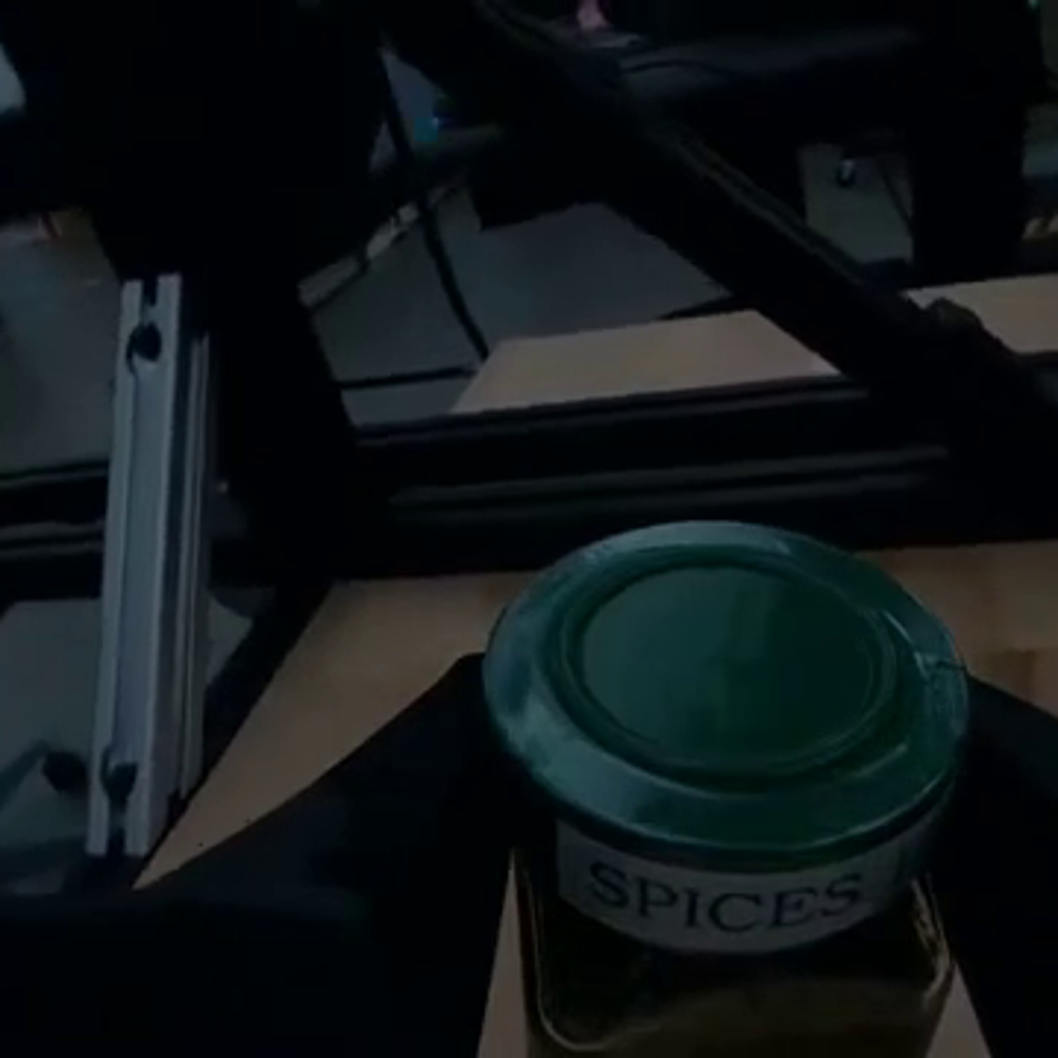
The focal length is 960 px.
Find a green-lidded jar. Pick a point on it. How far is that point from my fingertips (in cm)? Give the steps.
Where the fingertips would meet: at (728, 697), depth ≈ 10.9 cm
Green-lidded jar: at (727, 677), depth ≈ 8.5 cm
Ahead = object depth − fingertip depth = 8.5 − 10.9 = -2.4 cm
Right of the fingertips ≈ -0.2 cm
Down from the fingertips ≈ -0.6 cm
Total distance = √(ahead² + right² + down²) = √((-2.4)² + (-0.2)² + (-0.6)²) = 2.5 cm
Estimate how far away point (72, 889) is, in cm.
22.9
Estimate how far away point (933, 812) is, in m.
0.077
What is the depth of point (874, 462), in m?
0.281
